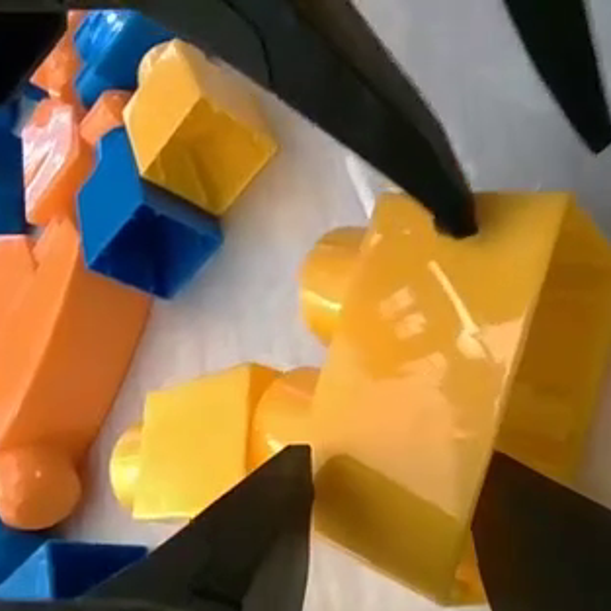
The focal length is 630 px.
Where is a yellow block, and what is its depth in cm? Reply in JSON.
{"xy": [203, 145], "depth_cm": 18.5}
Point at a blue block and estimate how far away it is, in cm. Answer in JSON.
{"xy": [151, 237], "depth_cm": 19.9}
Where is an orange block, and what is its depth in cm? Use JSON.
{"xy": [38, 403], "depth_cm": 20.7}
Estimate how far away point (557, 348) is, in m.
0.110
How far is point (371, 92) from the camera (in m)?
0.086
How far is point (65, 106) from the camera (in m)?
0.246
